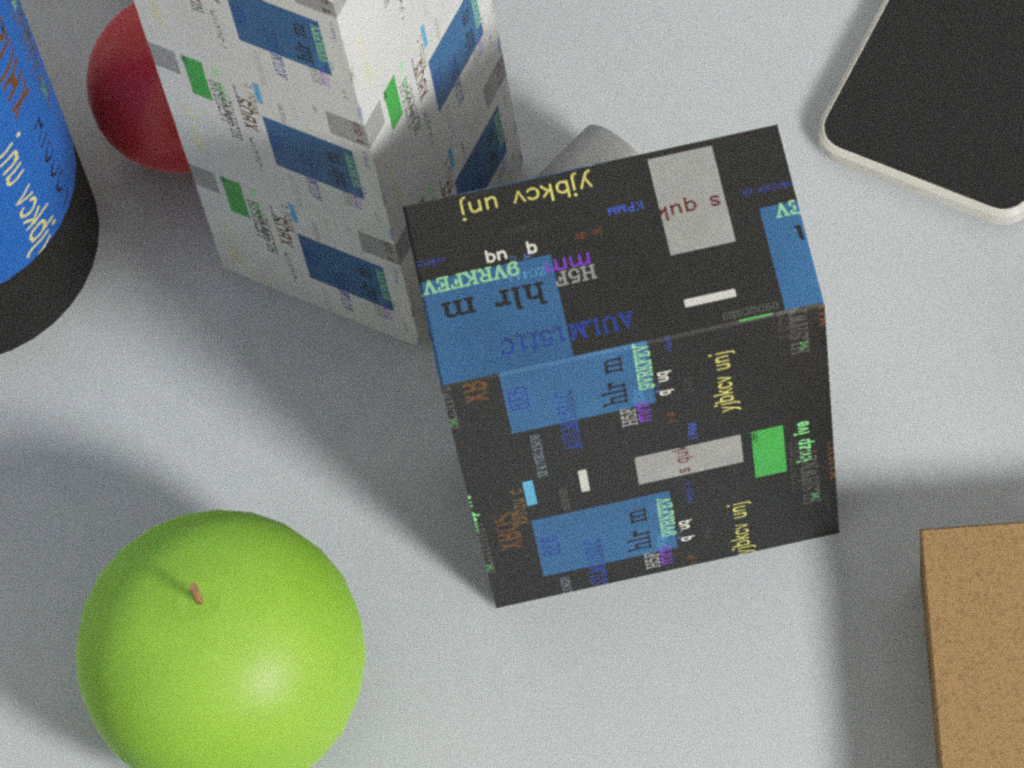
How far from the box at pixel (632, 364) is the spot at pixel (54, 198)?
A) 23 cm
B) 13 cm
A)
How far from the spot at pixel (157, 709) is the spot at pixel (456, 222)?
A) 29 cm
B) 52 cm
C) 16 cm
D) 9 cm
C)
How far from the spot at pixel (515, 79) is the spot at pixel (422, 69)?
A) 20 cm
B) 14 cm
B)
How far from the spot at pixel (474, 497) is the spot at pixel (517, 174)?
A) 17 cm
B) 31 cm
C) 9 cm
A)
Could you estimate how far the spot at pixel (515, 79) is from the camera?
A) 226 cm
B) 134 cm
B)
